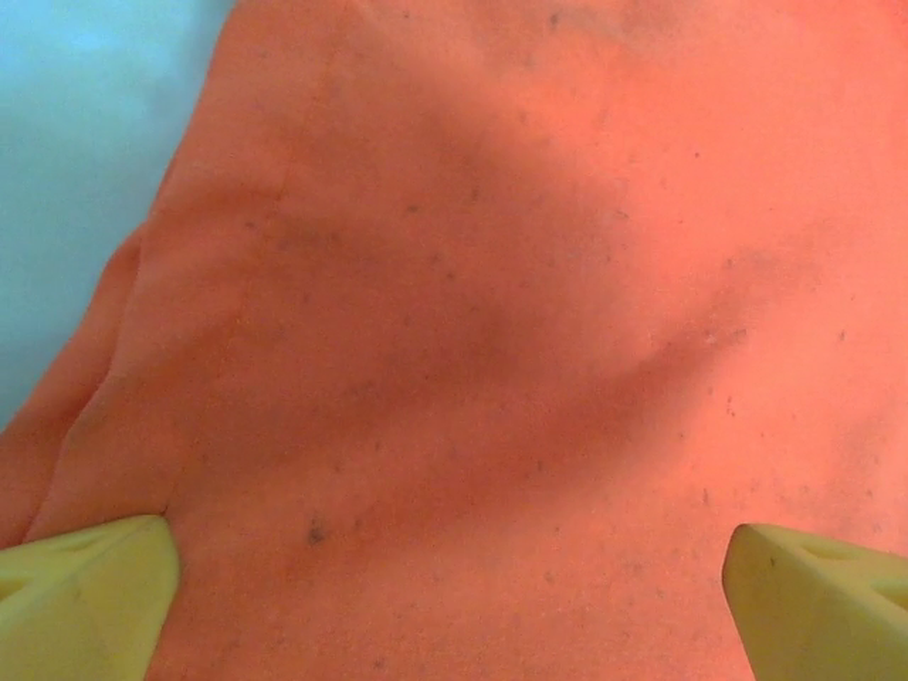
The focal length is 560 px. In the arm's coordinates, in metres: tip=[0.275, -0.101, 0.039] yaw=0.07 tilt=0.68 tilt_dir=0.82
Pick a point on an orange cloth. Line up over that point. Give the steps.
Orange cloth: at (500, 301)
Going straight down, the gripper lands at: (417, 528)
Error right in the image ≈ 0.018 m
Error up in the image ≈ 0.043 m
Image right, in the arm's axes = (cos(yaw), sin(yaw)) = (cos(0.07), sin(0.07)) = (0.998, 0.070)
Image up, in the arm's axes = (-sin(yaw), cos(yaw)) = (-0.070, 0.998)
Move = error right × image right + error up × image up = 0.018 × (0.998, 0.070) + 0.043 × (-0.070, 0.998) = (0.015, 0.044) m
Target = tip + move = (0.275, -0.101) + (0.015, 0.044) = (0.290, -0.057) m
Distance to move = √(0.015² + 0.044²) = 0.046 m
Lined up to begin with (within 0.02 m)? 0.046 ≥ 0.02, so no
